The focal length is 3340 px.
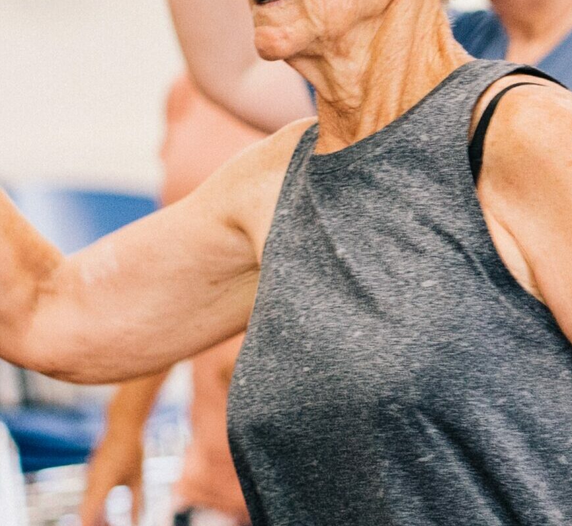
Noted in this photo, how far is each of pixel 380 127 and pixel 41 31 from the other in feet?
24.0

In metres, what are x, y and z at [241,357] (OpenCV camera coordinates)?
(-0.04, 0.08, 2.84)

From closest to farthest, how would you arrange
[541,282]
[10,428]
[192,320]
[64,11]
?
[541,282] < [192,320] < [10,428] < [64,11]

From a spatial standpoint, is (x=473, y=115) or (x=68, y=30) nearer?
(x=473, y=115)

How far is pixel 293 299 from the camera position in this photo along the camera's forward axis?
275 cm

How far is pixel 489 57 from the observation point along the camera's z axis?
13.2ft

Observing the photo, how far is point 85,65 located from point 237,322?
6.98 m

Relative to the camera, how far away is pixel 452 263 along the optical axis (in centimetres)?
258

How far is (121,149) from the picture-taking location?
33.8ft

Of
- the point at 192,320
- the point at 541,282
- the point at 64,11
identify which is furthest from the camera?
the point at 64,11

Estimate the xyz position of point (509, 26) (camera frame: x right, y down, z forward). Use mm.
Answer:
(275, -292, 4098)

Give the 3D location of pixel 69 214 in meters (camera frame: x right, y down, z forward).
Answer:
(-0.58, -0.13, 9.02)

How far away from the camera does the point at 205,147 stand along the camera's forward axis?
5.11 metres

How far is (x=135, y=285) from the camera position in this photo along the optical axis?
323 cm

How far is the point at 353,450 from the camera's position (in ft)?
8.64

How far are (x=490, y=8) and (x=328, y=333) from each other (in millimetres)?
1664

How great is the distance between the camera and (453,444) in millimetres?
2579

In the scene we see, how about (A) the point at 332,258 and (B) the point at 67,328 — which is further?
(B) the point at 67,328

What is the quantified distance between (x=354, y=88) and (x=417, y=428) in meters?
0.40

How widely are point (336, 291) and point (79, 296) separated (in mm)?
630

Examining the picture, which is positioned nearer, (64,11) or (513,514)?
(513,514)

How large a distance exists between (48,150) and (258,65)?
5930mm

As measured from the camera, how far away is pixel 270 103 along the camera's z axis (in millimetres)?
4242
